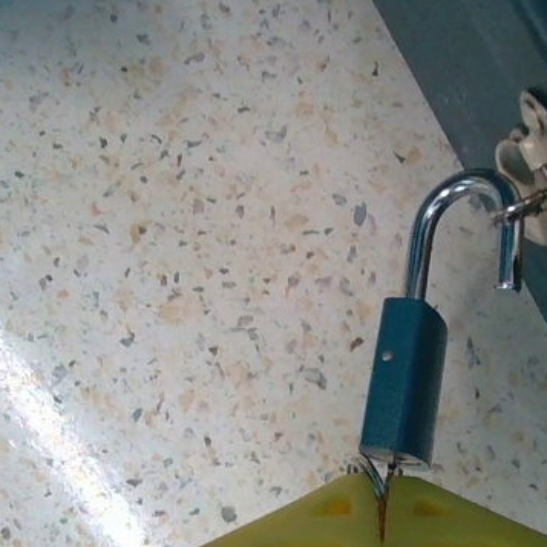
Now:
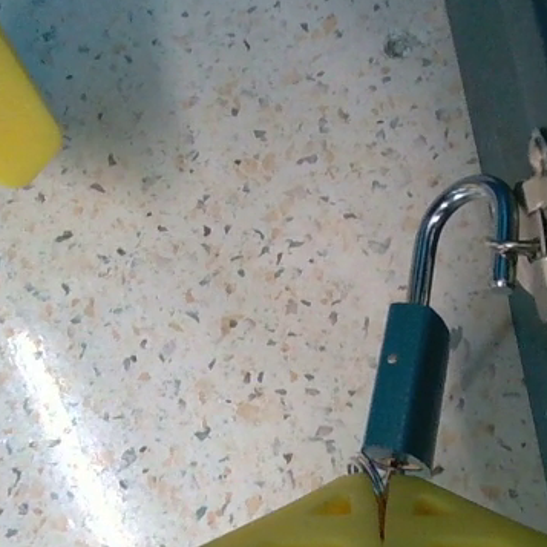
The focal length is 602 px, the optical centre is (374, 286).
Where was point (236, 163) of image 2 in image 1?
[123, 70]
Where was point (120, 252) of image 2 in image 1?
[18, 174]
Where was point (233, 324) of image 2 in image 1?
[143, 230]
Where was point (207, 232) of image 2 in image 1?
[104, 143]
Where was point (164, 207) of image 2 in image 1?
[56, 124]
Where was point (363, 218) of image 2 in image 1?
[257, 110]
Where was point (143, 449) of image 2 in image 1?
[72, 363]
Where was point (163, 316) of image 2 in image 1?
[72, 232]
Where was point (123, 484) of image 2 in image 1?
[57, 399]
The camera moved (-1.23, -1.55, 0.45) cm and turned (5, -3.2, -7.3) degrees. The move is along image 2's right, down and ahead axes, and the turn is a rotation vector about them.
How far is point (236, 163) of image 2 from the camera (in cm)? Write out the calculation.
Same point in image 1: (123, 70)
Lens distortion: small
Without the rotation = (123, 70) rotated by (-5, 3.2, 7.3) degrees = (193, 105)
Disparity in y = 105 - 163 = -58 px
Pixels from centre = 105 - 286 = -181 px
Depth = (focal length · move down - pixels from centre · move ahead) / disparity = (602 · (-1.55) - (-181) · 0.45) / (-58) = (-933.1 - (-81.45)) / (-58) = -851.65 / (-58) = 14.7 cm
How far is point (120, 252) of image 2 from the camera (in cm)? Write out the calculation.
Same point in image 1: (18, 174)
Lens distortion: small
Without the rotation = (18, 174) rotated by (-5, 3.2, 7.3) degrees = (80, 190)
Disparity in y = 190 - 252 = -62 px
Pixels from centre = 190 - 286 = -96 px
Depth = (focal length · move down - pixels from centre · move ahead) / disparity = (602 · (-1.55) - (-96) · 0.45) / (-62) = (-933.1 - (-43.2)) / (-62) = -889.9 / (-62) = 14.4 cm
